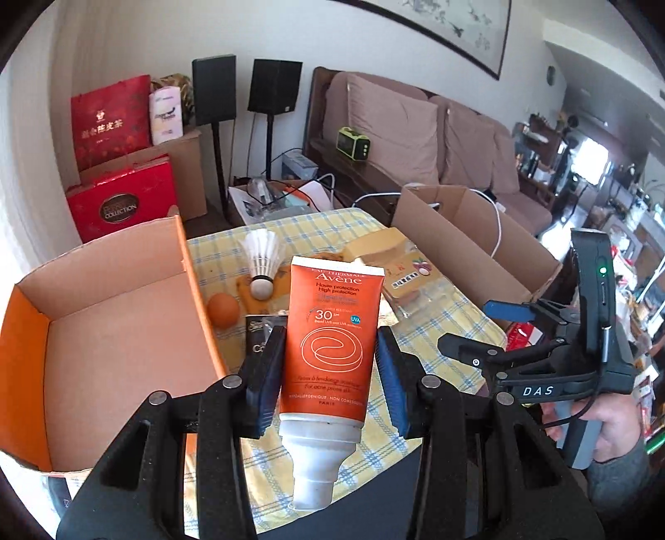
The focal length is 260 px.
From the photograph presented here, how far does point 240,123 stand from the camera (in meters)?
0.893

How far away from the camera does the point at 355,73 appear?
87.3 cm

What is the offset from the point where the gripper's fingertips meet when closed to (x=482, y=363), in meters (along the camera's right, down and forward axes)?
(0.101, 0.029, 0.008)

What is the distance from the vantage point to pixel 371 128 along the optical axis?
0.909m

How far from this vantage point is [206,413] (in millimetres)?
60

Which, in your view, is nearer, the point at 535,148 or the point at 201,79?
the point at 201,79

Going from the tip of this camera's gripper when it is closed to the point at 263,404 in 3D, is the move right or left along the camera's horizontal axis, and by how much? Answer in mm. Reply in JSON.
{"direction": "left", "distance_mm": 21}

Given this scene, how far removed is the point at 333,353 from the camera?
9.9 cm

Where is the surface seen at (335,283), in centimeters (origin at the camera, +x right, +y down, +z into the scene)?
(0.2, 0.7, 11.5)

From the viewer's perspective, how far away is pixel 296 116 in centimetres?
102.2

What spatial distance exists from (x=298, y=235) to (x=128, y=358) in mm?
318

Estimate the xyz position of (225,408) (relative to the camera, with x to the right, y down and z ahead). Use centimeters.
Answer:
(-3.1, 4.2, 6.3)

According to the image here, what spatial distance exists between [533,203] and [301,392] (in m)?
2.338

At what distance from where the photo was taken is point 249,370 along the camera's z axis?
0.085 m

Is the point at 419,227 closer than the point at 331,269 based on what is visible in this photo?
No

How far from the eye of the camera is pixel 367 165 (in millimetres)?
799

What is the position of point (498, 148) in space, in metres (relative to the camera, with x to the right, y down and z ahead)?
(1.225, -0.866, 1.423)

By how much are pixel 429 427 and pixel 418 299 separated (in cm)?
21.9

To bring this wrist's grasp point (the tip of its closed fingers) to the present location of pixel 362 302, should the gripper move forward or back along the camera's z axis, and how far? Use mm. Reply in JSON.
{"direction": "back", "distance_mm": 19}

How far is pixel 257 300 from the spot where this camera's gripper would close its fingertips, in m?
0.186

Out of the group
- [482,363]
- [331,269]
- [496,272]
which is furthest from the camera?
[496,272]

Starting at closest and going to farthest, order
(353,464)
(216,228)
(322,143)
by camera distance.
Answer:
(353,464)
(216,228)
(322,143)

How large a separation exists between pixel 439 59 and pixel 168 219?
173.1 centimetres

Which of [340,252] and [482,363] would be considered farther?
[340,252]

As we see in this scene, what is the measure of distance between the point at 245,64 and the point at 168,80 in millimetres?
339

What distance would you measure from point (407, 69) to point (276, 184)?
106.4 centimetres

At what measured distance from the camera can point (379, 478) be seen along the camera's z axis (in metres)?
0.171
